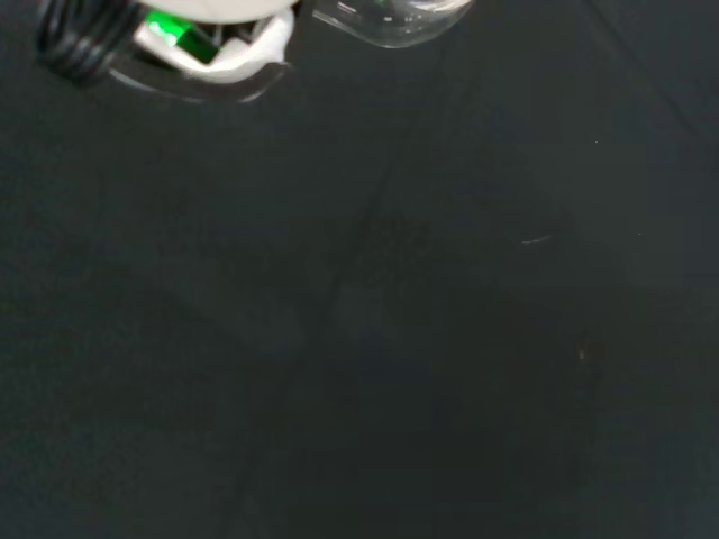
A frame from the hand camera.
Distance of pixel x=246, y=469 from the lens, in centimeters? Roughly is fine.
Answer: 33 centimeters.
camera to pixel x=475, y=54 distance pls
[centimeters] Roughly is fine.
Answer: 49 centimeters.
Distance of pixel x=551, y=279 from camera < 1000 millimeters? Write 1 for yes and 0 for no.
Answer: 1
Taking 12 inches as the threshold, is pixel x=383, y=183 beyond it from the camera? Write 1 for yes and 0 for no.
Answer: 1
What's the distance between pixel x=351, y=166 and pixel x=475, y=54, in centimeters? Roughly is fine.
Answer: 15 centimeters.
